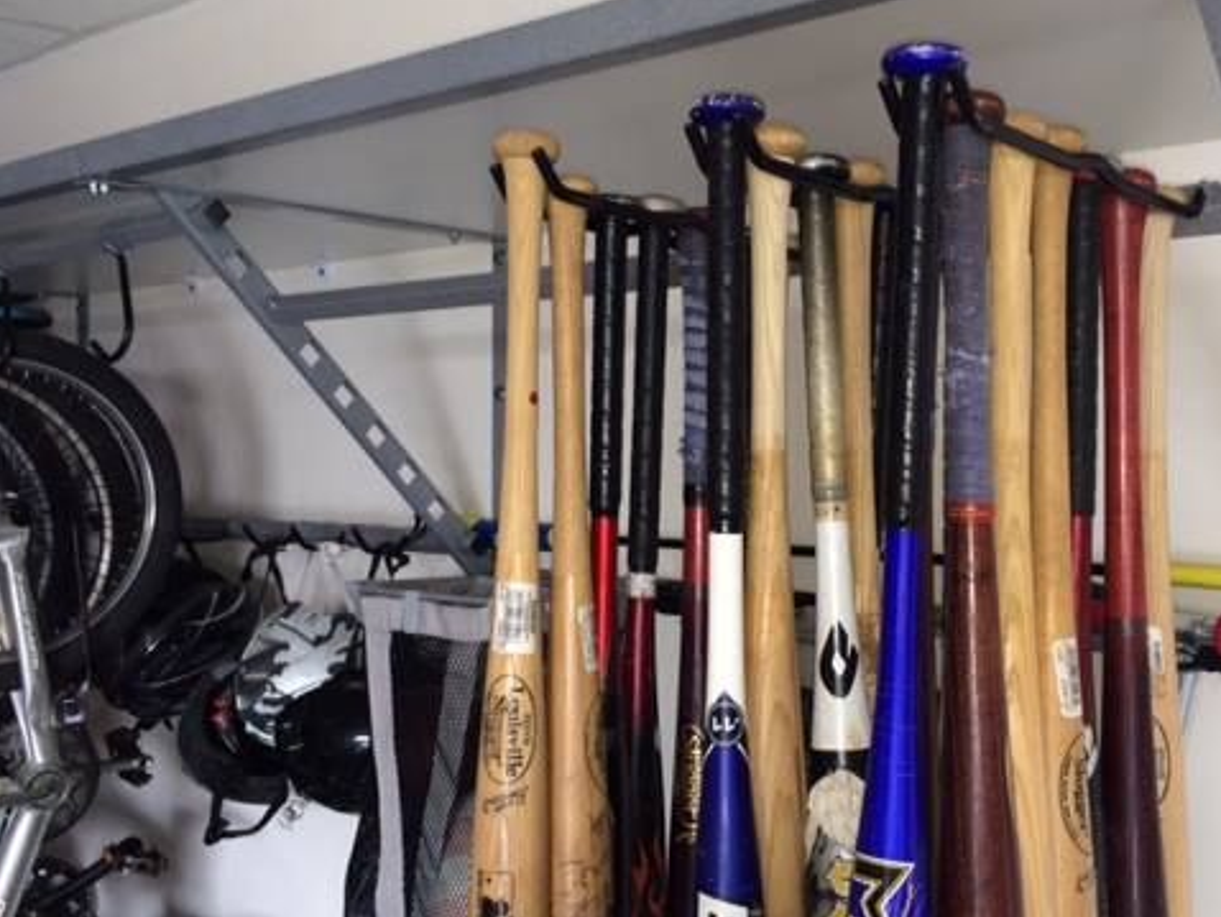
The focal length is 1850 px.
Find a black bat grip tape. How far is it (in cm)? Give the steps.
Pixel: (647, 402)
Endpoints: (642, 573), (655, 228)
Apparent size = √((655 − 642)² + (573 − 228)²) = 345 px
Physical size ≈ 25.7 cm
Depth = focal length × physical size / apparent size = 1850 × 25.7 / 345 = 137.8 cm
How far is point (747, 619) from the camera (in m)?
1.21
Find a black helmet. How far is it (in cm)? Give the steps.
Pixel: (177, 642)
Endpoints: (118, 706), (233, 583)
Apparent size = √((233 − 118)² + (706 − 583)²) = 168 px
Physical size ≈ 22.3 cm
Depth = focal length × physical size / apparent size = 1850 × 22.3 / 168 = 245.6 cm
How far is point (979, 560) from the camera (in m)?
1.14
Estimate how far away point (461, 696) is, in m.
1.51
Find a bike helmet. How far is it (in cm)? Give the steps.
Pixel: (228, 759)
Endpoints: (200, 683), (254, 831)
Apparent size = √((254 − 200)² + (831 − 683)²) = 158 px
Physical size ≈ 19.8 cm
Depth = focal length × physical size / apparent size = 1850 × 19.8 / 158 = 231.8 cm
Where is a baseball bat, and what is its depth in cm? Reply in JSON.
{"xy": [639, 673], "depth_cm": 136.3}
